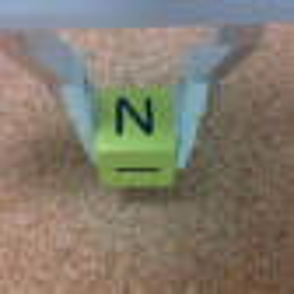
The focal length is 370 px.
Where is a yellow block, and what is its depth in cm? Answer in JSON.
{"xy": [134, 141], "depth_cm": 15.7}
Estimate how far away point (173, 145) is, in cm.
15.6
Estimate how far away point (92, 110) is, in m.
0.157
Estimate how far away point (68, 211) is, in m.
0.199
